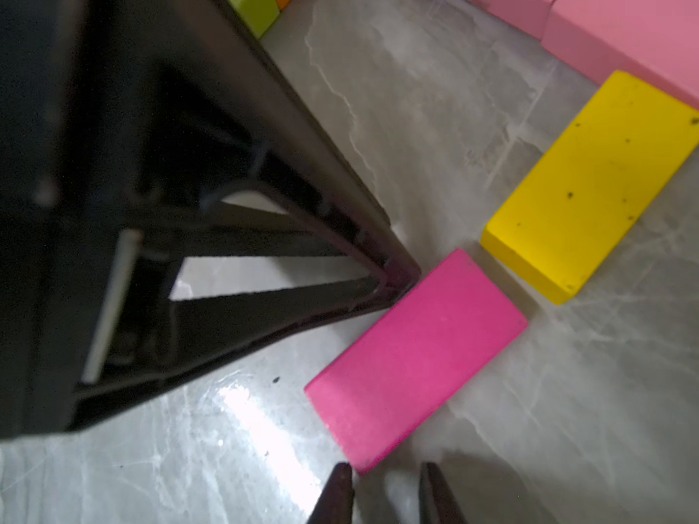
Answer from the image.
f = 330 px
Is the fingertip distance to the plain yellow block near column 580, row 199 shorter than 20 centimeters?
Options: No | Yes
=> Yes
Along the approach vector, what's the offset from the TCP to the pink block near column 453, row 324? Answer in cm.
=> 1.6 centimeters.
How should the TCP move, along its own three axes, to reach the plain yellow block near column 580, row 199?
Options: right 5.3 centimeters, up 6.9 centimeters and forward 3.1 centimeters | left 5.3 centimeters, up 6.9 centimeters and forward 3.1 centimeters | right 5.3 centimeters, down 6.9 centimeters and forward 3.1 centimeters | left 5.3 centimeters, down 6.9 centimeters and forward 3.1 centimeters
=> right 5.3 centimeters, up 6.9 centimeters and forward 3.1 centimeters
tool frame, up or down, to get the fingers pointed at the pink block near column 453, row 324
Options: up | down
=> up
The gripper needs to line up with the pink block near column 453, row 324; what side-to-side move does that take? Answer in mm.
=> Right 18 millimeters.
